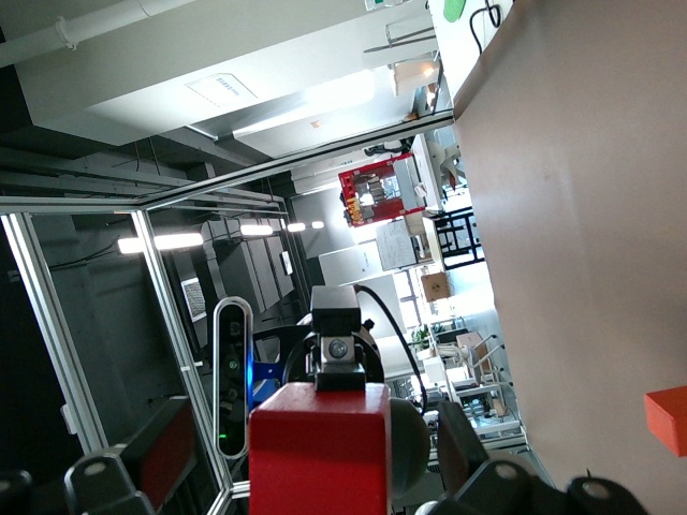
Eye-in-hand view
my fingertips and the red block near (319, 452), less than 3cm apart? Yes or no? yes
